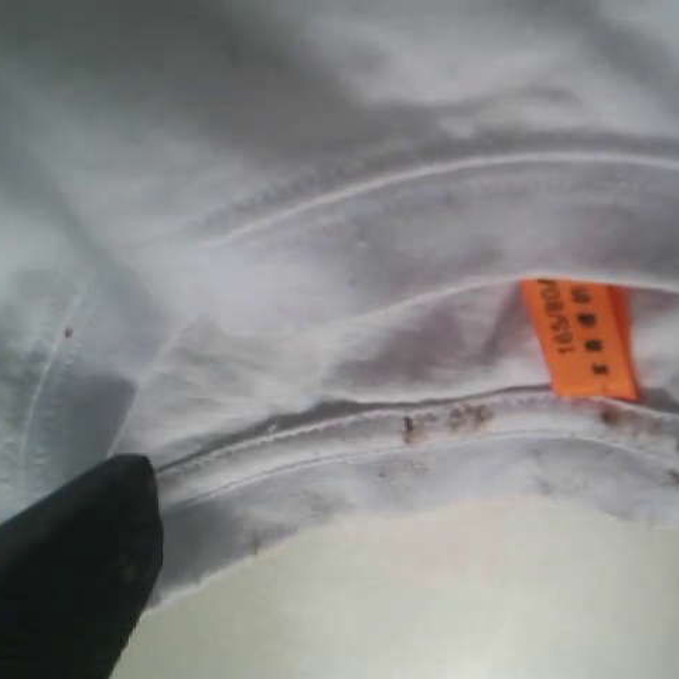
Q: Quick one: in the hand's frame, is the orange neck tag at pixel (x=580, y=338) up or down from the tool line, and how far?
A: Up 2.8 centimetres
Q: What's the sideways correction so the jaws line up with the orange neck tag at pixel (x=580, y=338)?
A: Right 2.4 centimetres
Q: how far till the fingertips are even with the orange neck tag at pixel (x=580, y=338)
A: 0.8 centimetres
